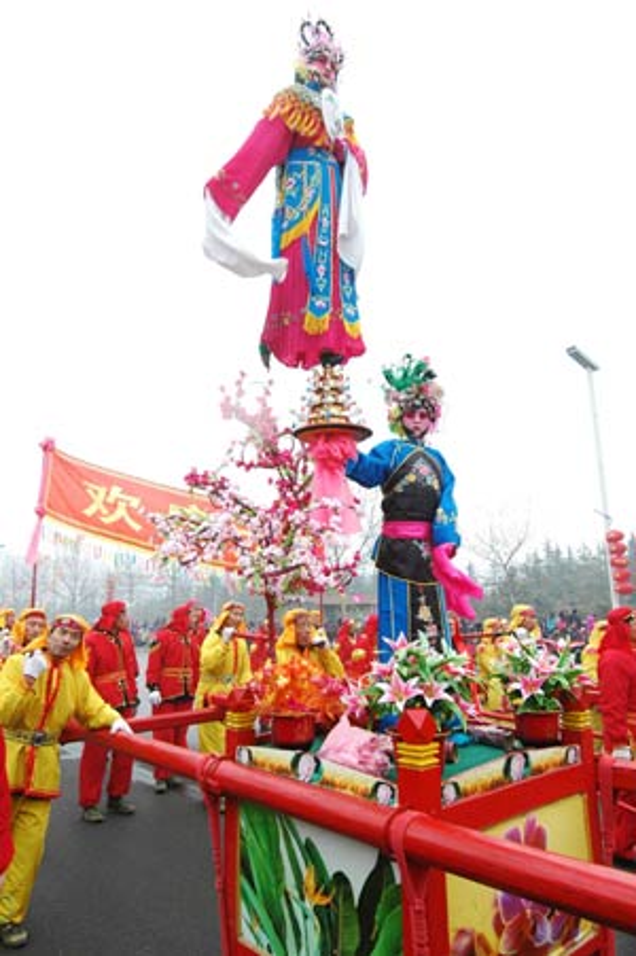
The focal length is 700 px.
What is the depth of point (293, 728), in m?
3.086
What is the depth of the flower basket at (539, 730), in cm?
300.2
